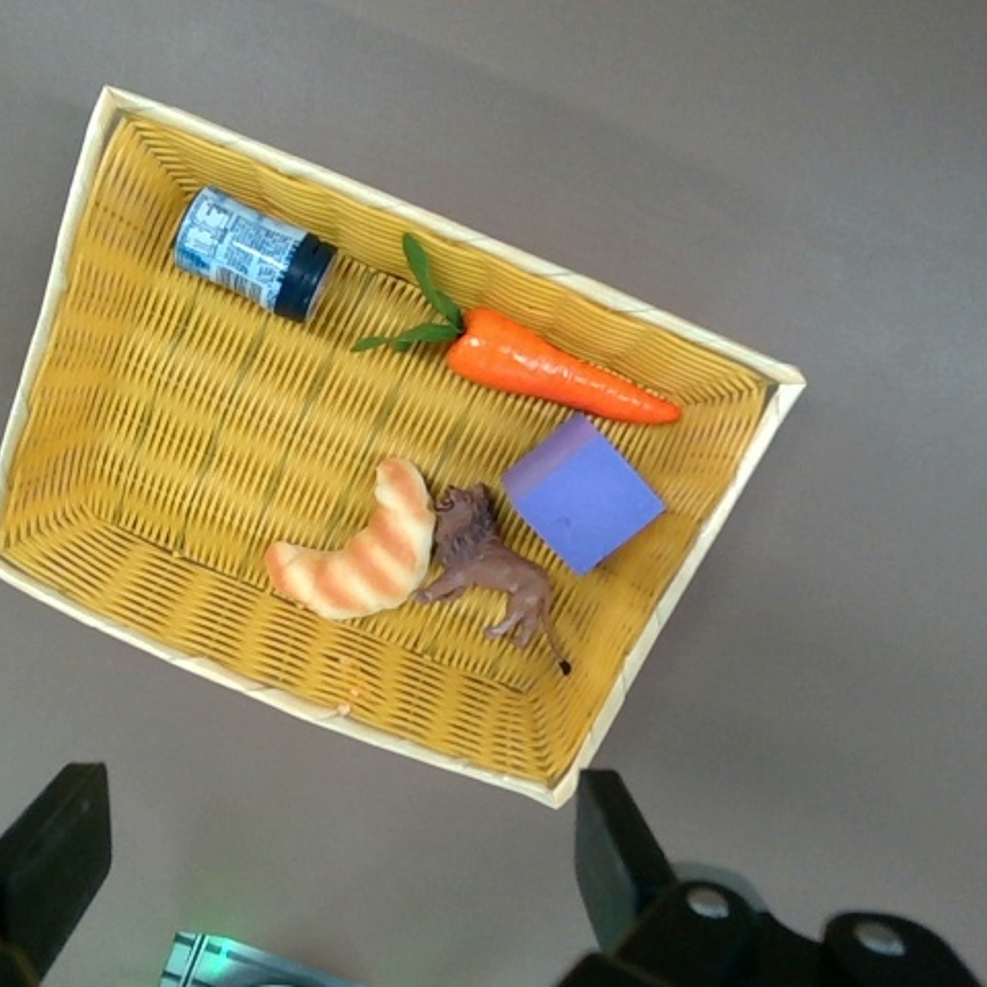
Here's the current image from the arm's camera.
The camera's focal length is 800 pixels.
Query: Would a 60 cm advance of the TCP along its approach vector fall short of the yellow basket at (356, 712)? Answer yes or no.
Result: no
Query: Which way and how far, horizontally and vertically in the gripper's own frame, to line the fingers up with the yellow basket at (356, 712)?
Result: left: 1.5 cm, down: 10.5 cm
